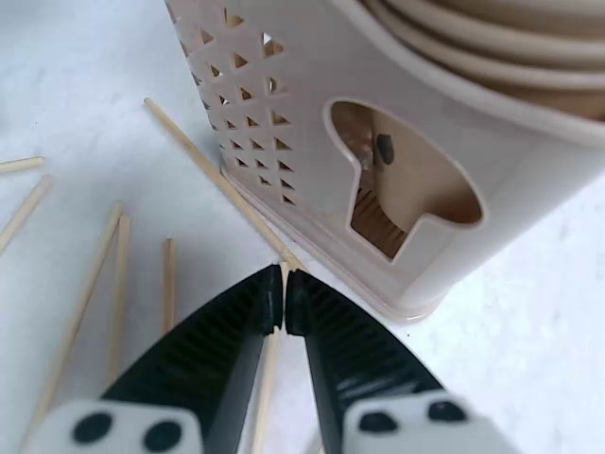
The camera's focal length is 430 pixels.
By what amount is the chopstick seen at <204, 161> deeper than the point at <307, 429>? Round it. ~6 cm
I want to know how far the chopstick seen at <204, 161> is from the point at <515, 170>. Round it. ~19 cm
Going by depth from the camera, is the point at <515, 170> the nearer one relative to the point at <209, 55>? yes
